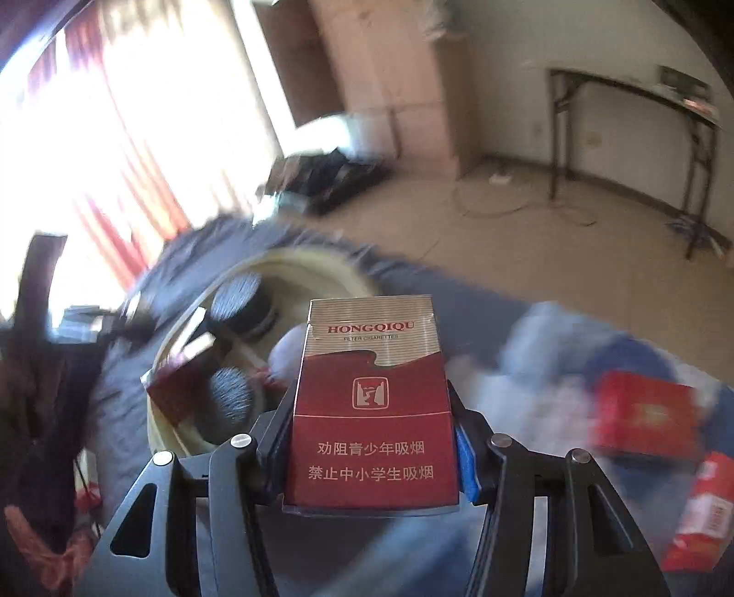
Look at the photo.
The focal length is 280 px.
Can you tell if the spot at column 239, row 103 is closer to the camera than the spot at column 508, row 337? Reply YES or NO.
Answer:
NO
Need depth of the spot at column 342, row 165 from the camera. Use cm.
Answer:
153
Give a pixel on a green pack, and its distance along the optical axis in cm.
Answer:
no green pack in view
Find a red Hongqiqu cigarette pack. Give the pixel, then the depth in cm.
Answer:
column 371, row 413, 9cm
